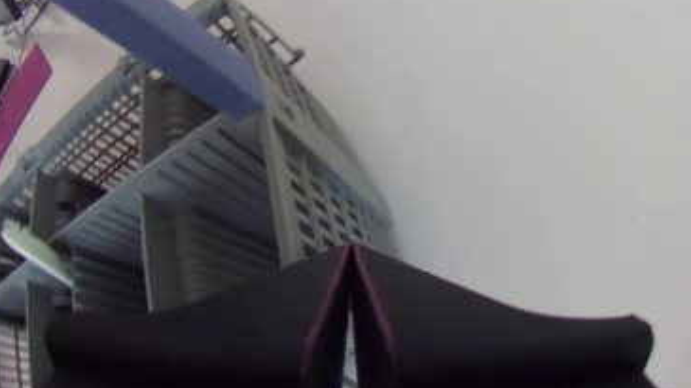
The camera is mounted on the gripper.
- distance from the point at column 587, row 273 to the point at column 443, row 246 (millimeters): 72
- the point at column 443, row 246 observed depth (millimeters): 208
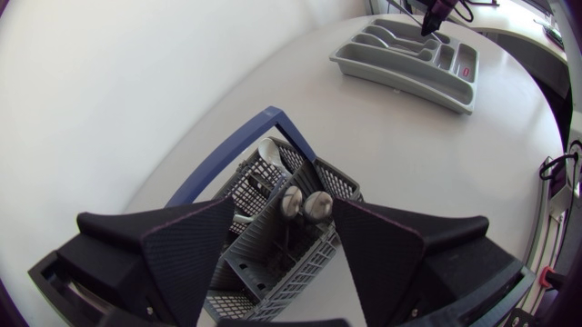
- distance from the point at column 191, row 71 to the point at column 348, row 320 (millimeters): 714
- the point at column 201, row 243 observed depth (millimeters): 67
